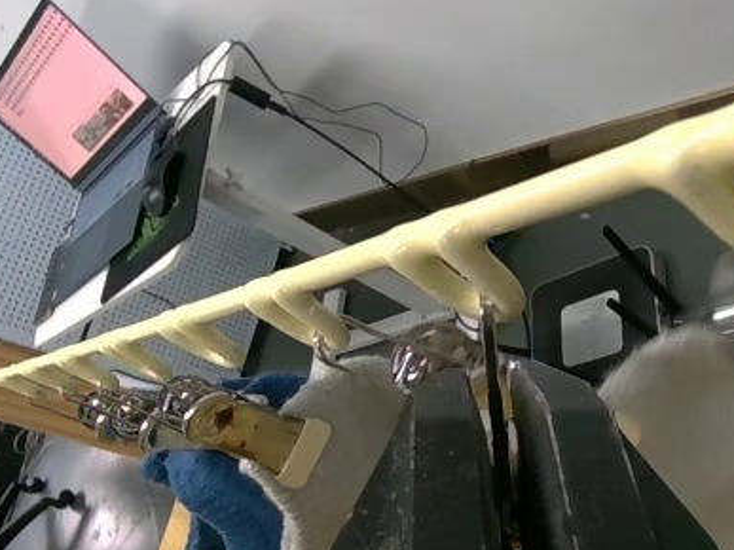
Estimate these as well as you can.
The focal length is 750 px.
<question>Taking 200 cm as the threshold, is pixel 198,114 beyond it from the camera? (yes/no)</question>
<answer>No</answer>
<question>Taking 55 cm as the threshold, is pixel 628,291 beyond it from the camera? (yes/no)</question>
<answer>Yes</answer>
<question>Taking 60 cm as the threshold, is pixel 234,80 beyond it from the camera? (yes/no)</question>
<answer>Yes</answer>
<question>Taking 4 cm as the threshold, is pixel 587,456 beyond it from the camera? (yes/no)</question>
<answer>Yes</answer>
<question>Taking 100 cm as the threshold, is pixel 93,99 beyond it from the camera? (yes/no)</question>
<answer>Yes</answer>
<question>Taking 10 cm as the threshold, is pixel 372,547 beyond it from the camera? (yes/no)</question>
<answer>No</answer>
